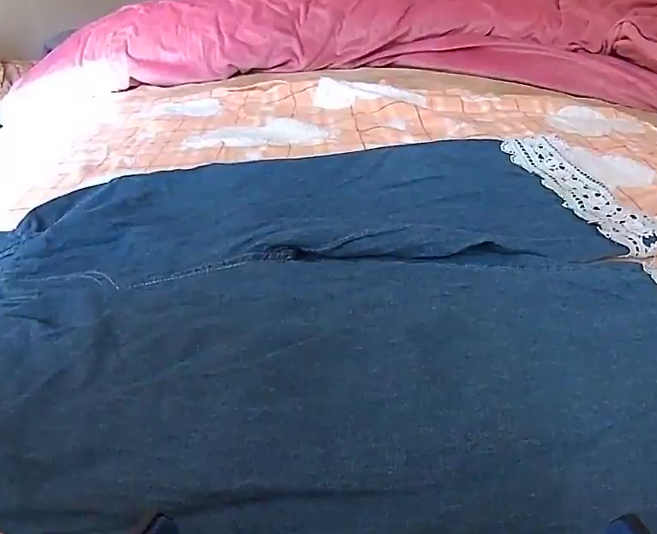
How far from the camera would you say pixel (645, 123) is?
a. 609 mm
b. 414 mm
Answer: a
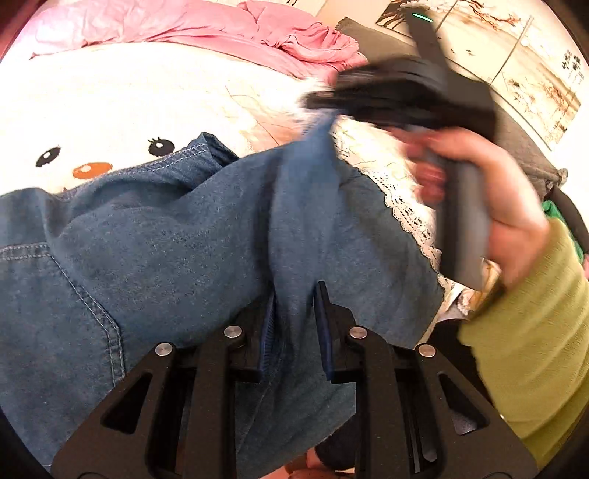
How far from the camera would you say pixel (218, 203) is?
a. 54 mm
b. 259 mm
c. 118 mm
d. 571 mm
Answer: c
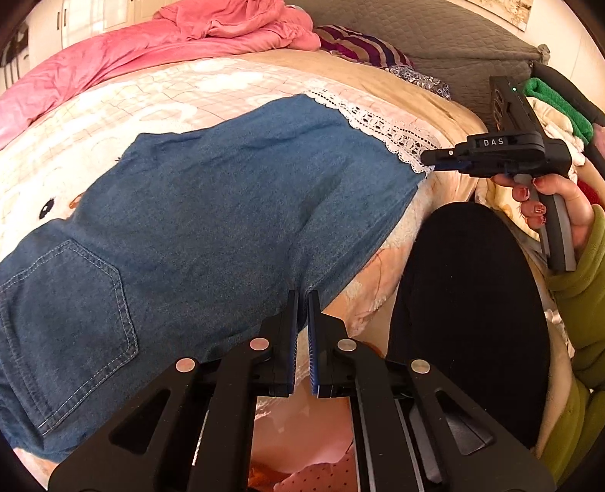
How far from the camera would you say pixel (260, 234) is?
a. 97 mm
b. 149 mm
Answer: b
